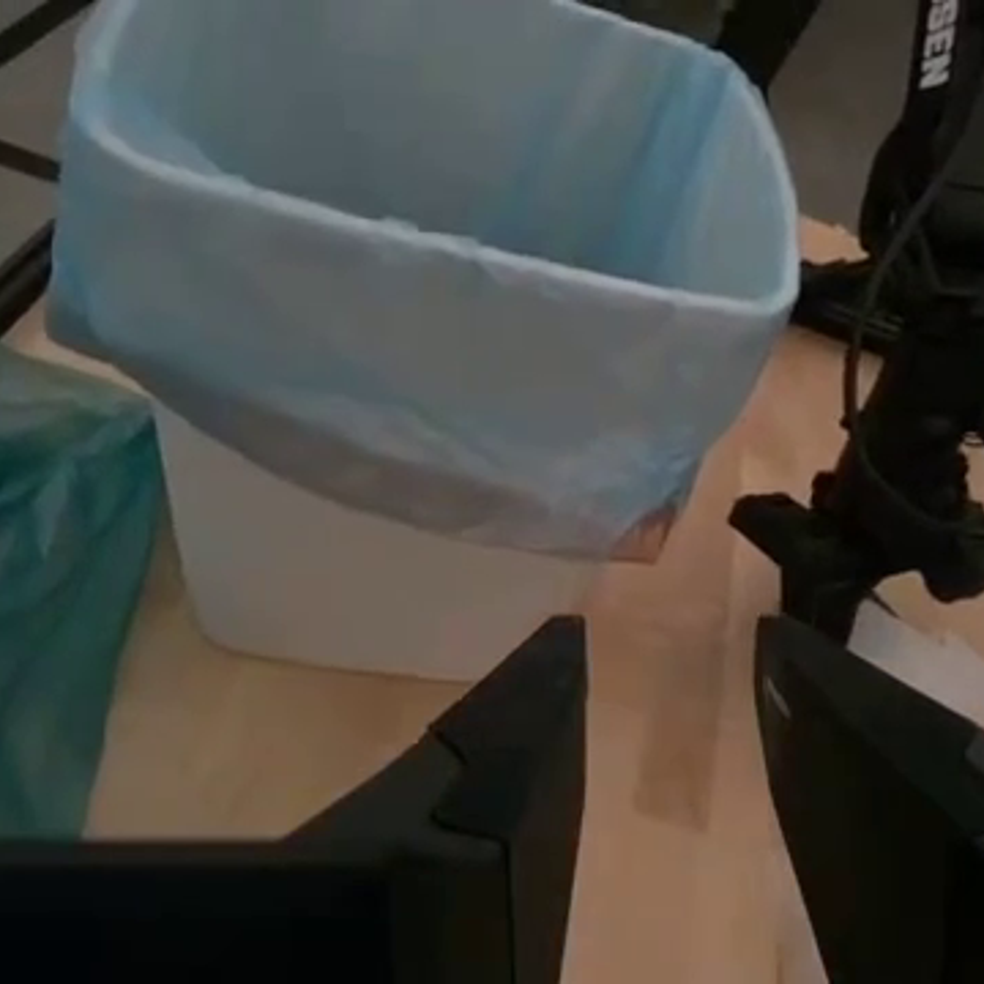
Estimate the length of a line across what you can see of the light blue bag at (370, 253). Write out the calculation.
True size ≈ 20.8 cm
Edges: (60, 215), (787, 306)
Size in the image = √((787 − 60)² + (306 − 215)²) = 733 px
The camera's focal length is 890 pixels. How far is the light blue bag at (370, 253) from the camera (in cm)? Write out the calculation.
Distance from the camera = focal length × true size ÷ size in the image = 890 × 20.8 ÷ 733 = 25.3 cm
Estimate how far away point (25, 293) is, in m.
0.54
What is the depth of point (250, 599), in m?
0.41
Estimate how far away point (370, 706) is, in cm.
45.3
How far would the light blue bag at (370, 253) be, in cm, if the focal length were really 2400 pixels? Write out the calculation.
Distance from the camera = focal length × true size ÷ size in the image = 2400 × 20.8 ÷ 733 = 68.1 cm
